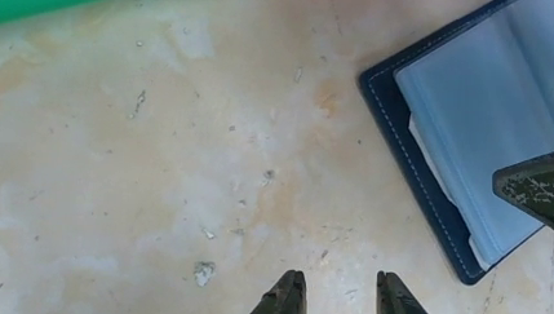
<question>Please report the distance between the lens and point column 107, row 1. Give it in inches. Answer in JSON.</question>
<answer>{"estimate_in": 8.1}</answer>
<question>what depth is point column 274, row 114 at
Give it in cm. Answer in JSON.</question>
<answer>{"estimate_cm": 22.0}</answer>
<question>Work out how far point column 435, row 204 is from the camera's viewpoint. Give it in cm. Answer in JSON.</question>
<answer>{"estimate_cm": 23.0}</answer>
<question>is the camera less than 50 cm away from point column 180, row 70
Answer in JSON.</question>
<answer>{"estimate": true}</answer>
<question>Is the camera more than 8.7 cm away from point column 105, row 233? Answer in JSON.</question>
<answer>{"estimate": true}</answer>
